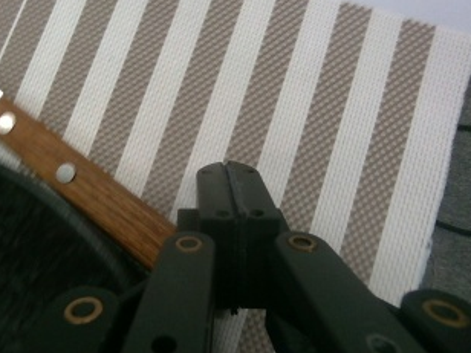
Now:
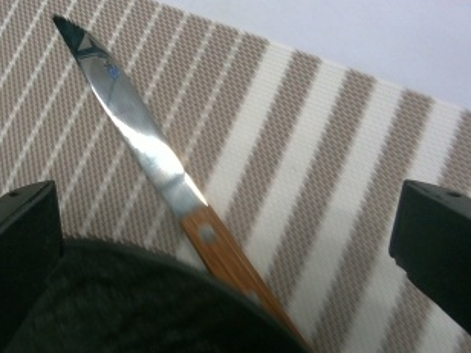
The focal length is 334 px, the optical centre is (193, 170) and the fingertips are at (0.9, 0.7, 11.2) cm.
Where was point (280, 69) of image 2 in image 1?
out of view
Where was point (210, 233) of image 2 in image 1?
[9, 124]
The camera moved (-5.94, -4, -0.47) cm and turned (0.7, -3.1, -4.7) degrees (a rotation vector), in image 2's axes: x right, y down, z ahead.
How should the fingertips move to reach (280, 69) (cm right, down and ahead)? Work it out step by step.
Same point in image 1: out of view, so can't triangulate
Depth by eye ~ 13.5 cm
Right of the camera = (x - centre x) * depth / focal length = (280 - 193) * 13.5 / 334 = 3.5 cm
Down from the camera = (y - centre y) * depth / focal length = (69 - 170) * 13.5 / 334 = -4.1 cm
Offset = (right, down, depth) - fingertips = (3.5, -4.1, 13.5) - (0.9, 0.7, 11.2) = (2.6, -4.8, 2.3) cm
Is that point where the fingertips would close? no
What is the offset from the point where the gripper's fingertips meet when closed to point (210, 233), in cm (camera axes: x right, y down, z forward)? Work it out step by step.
Same point in image 1: (9, 124)
Lens distortion: small
Without the rotation = (9, 124) rotated by (-0.7, 3.1, 4.7) degrees = (36, 116)
Shift in x = 36 - 210 = -174 px
Pixels from centre = 36 - 193 = -157 px
Depth = (focal length * move right - pixels from centre * move ahead) / shift = (334 * (-5.94) - (-157) * (-0.47)) / (-174) = (-1983.96 - 73.79) / (-174) = -2057.75 / (-174) = 11.8 cm
Right of the camera = (x - centre x) * depth / focal length = (210 - 193) * 11.8 / 334 = 0.6 cm
Down from the camera = (y - centre y) * depth / focal length = (233 - 170) * 11.8 / 334 = 2.2 cm
Offset = (right, down, depth) - fingertips = (0.6, 2.2, 11.8) - (0.9, 0.7, 11.2) = (-0.3, 1.5, 0.6) cm
Is that point where the fingertips would close? maybe
